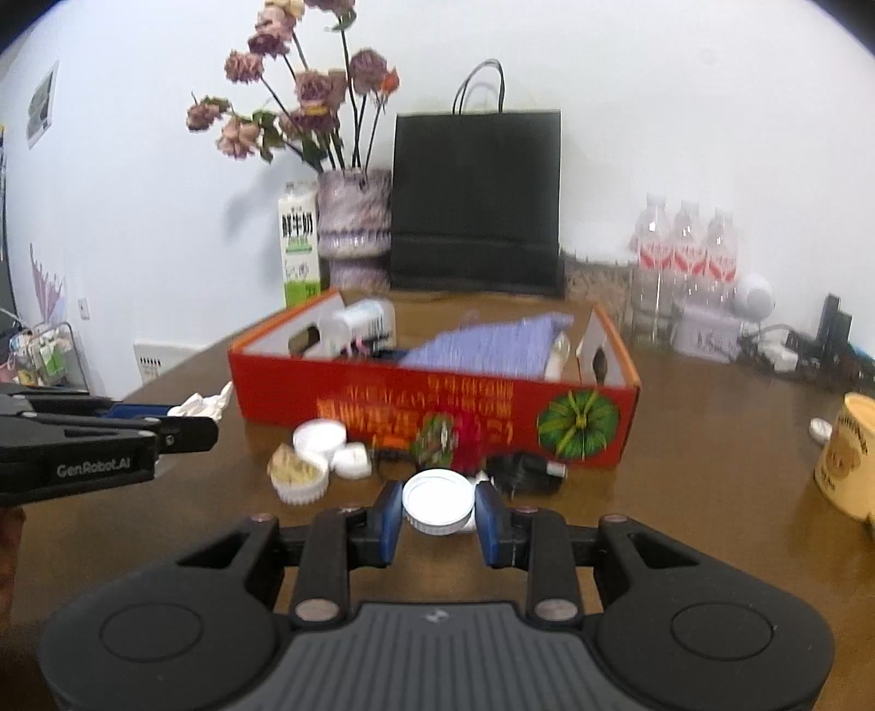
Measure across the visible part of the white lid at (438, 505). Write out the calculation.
Real size ≈ 2.3 cm
Endpoints: (438, 468), (438, 536)
Size in pixels = 536 - 468 = 68 px
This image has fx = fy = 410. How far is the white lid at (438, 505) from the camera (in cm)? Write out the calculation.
Distance = focal length × real size / size in pixels = 410 × 2.3 / 68 = 13.9 cm
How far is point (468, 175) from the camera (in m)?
0.525
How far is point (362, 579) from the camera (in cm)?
20.3
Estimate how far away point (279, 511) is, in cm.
24.9
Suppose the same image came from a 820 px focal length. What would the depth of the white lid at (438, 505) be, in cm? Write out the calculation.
Distance = focal length × real size / size in pixels = 820 × 2.3 / 68 = 27.7 cm
